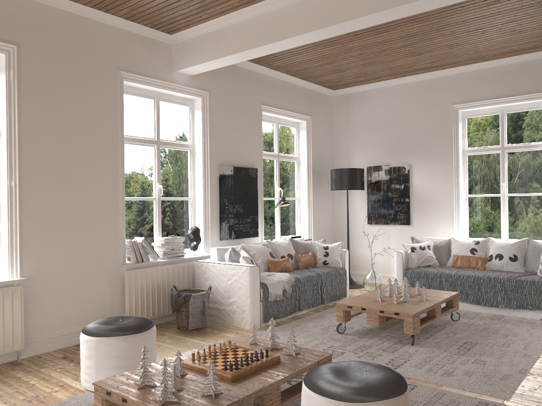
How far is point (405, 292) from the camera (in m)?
4.434
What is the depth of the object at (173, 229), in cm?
518.4
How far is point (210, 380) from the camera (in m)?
2.304
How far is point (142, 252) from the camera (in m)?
4.807
